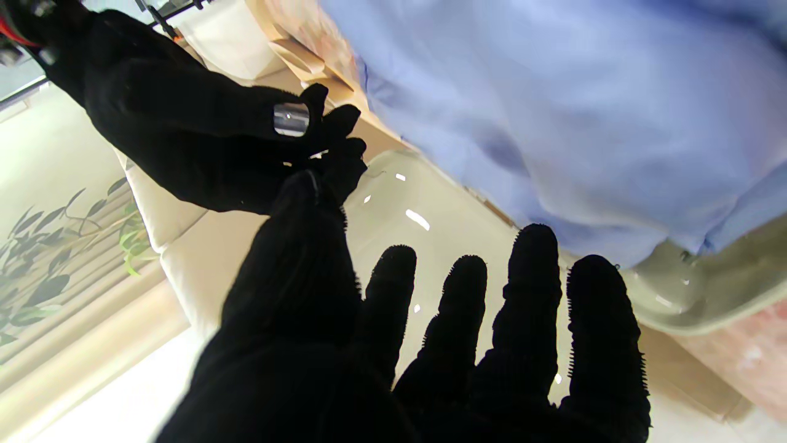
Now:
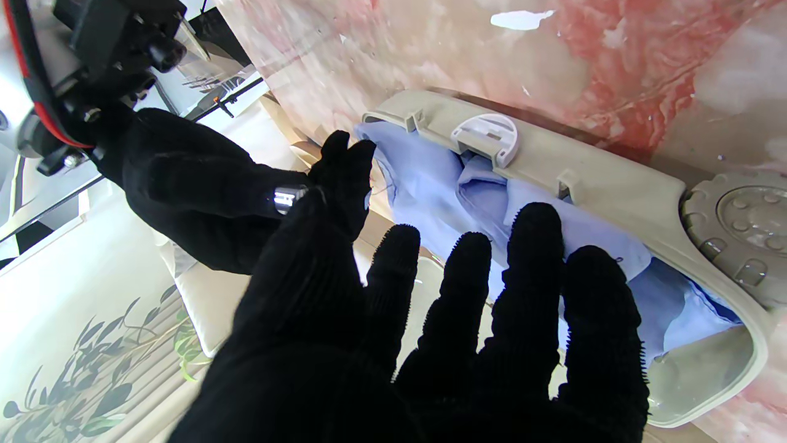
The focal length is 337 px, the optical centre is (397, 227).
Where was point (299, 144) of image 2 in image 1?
[280, 41]
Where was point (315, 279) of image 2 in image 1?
on the gripper
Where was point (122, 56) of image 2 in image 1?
out of view
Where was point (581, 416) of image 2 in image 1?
on the gripper
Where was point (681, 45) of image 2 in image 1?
out of view
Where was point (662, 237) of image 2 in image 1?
out of view
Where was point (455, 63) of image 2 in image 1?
out of view
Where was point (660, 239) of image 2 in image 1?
out of view
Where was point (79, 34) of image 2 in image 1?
out of view
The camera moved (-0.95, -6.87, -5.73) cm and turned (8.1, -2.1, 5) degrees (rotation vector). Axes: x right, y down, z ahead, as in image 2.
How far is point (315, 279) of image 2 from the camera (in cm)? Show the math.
Match in image 1: it moves with the camera, so can't triangulate
Depth by eye ~ 6.7 cm
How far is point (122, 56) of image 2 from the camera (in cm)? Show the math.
Match in image 1: out of view, so can't triangulate
Depth by eye ~ 15.5 cm
